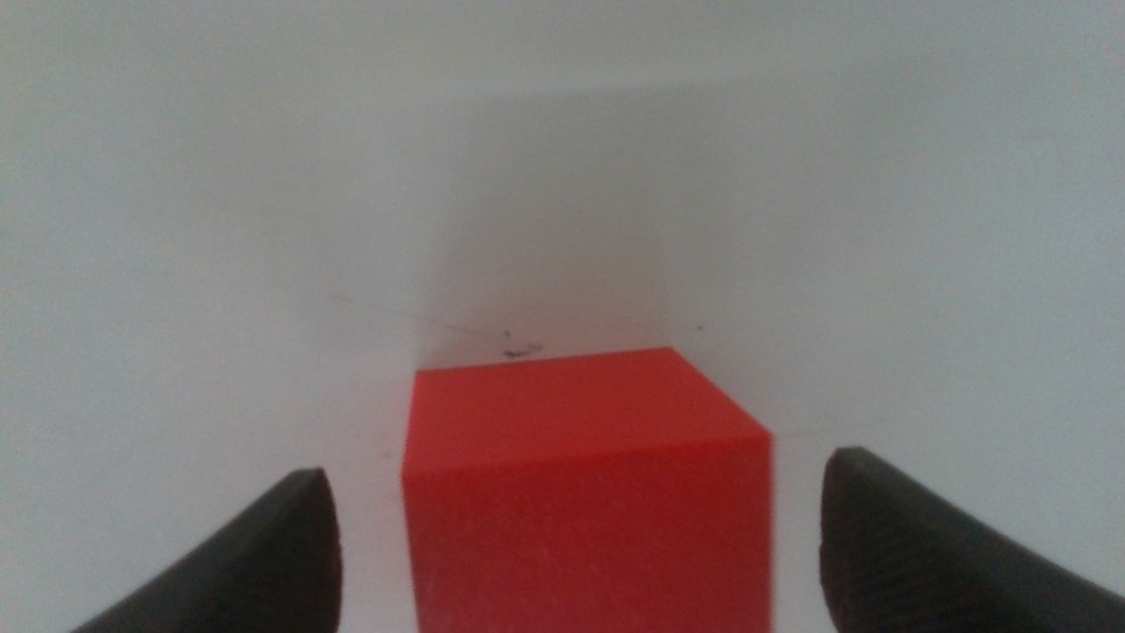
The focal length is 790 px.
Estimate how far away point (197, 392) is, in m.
0.137
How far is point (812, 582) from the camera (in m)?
0.164
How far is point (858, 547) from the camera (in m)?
0.106
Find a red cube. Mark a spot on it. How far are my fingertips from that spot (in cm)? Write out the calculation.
Where the fingertips would meet: pixel (596, 511), depth ≈ 11.9 cm
Red cube: pixel (587, 466), depth ≈ 10.3 cm
Ahead = object depth - fingertip depth = 10.3 - 11.9 = -1.6 cm
Right of the fingertips ≈ -0.2 cm
Down from the fingertips ≈ -1.0 cm
Distance = √(ahead² + right² + down²) = √((-1.6)² + (-0.2)² + (-1.0)²) = 1.9 cm
